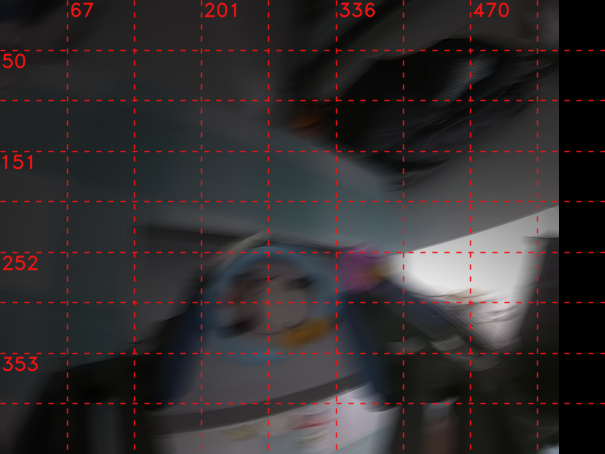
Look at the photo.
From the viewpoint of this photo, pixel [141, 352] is 7.0 centimetres away.
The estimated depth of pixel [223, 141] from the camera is 21.6 centimetres.
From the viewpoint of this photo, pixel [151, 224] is 10.7 centimetres away.
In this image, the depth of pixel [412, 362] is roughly 6.7 centimetres.
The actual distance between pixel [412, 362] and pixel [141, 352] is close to 8.4 centimetres.
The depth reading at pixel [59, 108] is 13.4 centimetres.
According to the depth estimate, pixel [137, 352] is 7.0 centimetres from the camera.
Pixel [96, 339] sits 12.3 centimetres from the camera.
